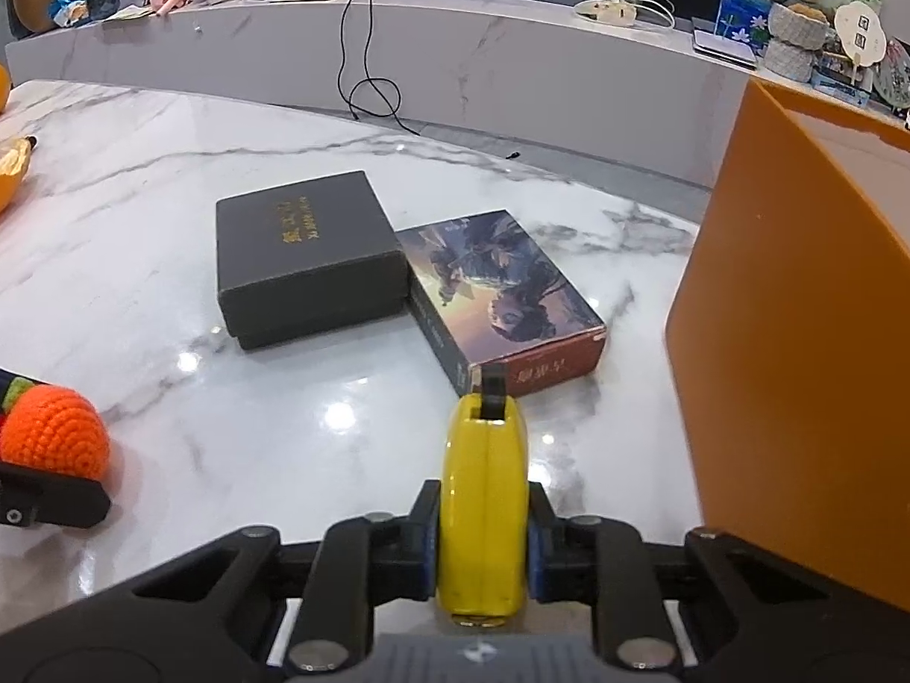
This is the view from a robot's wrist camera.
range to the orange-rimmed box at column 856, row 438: 9.8 centimeters
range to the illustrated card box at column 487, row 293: 21.0 centimeters
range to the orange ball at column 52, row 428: 13.6 centimeters
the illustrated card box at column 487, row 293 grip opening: 6.1 centimeters
